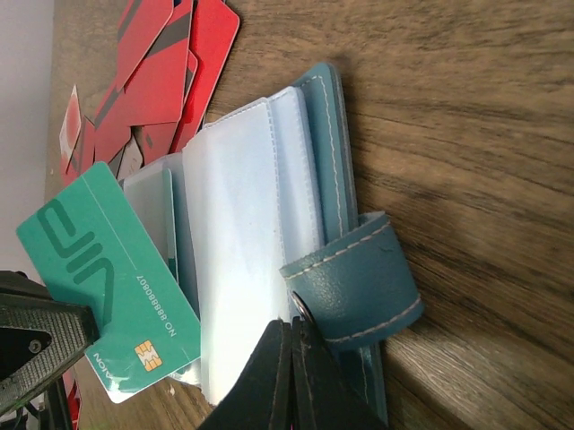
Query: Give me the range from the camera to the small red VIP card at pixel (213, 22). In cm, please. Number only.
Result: 14.2
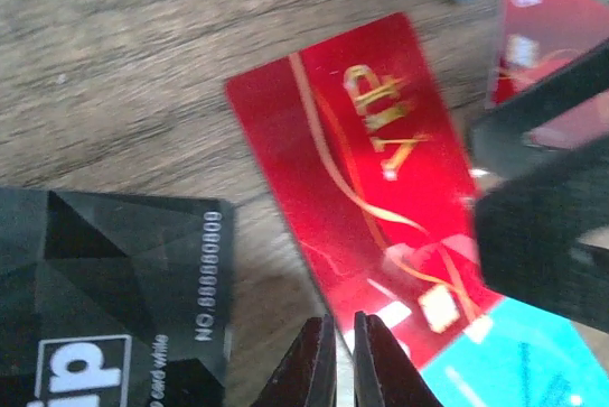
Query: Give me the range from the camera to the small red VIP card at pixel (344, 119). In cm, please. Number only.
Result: 10.6
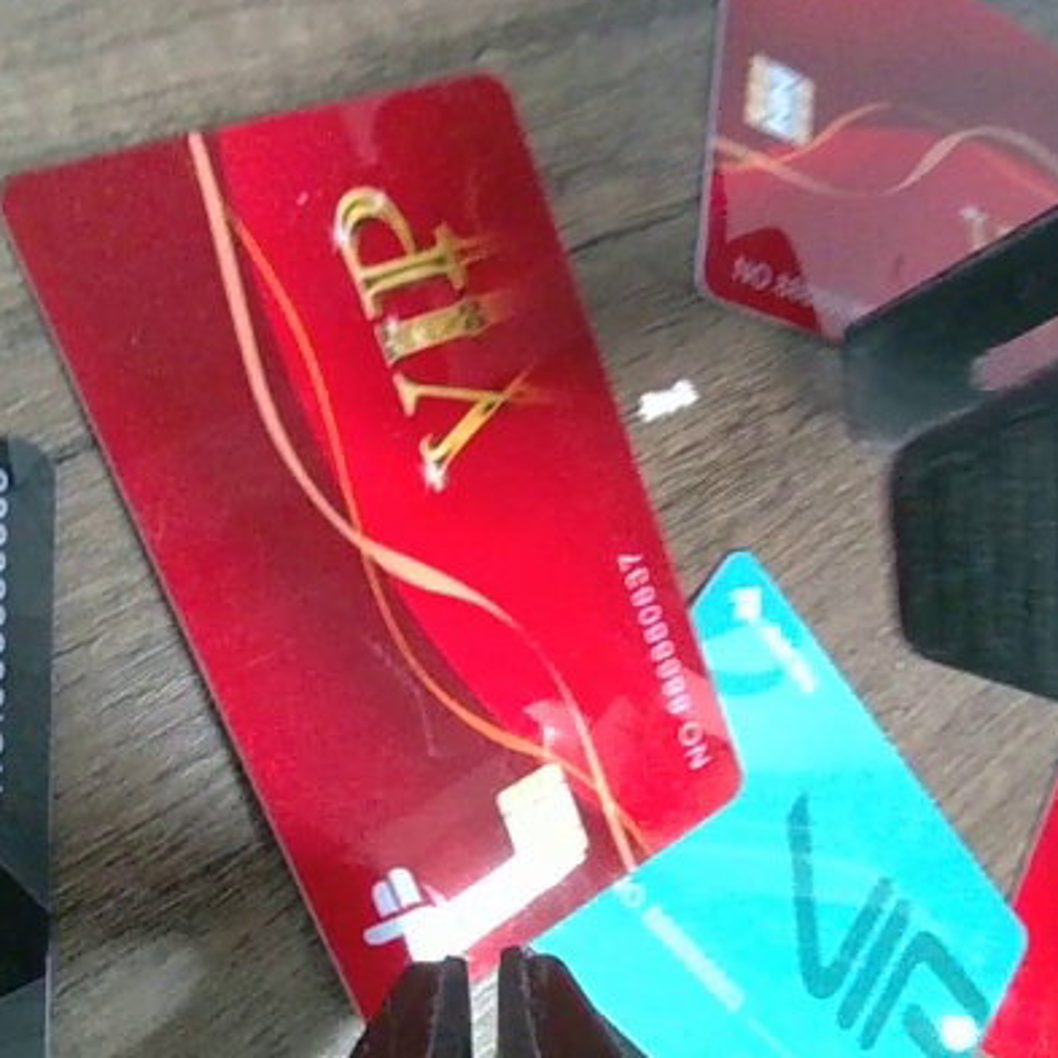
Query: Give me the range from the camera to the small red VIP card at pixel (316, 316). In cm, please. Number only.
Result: 10.0
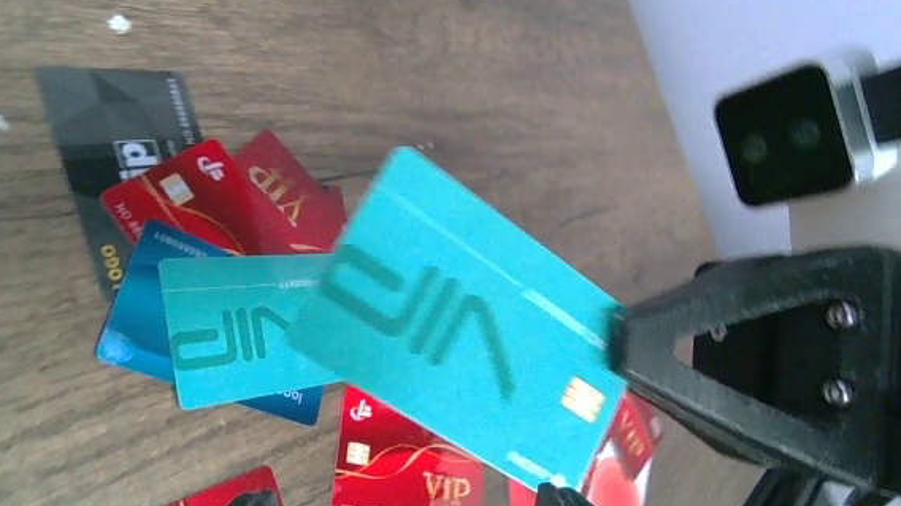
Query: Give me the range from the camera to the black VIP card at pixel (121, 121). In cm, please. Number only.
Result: 22.4
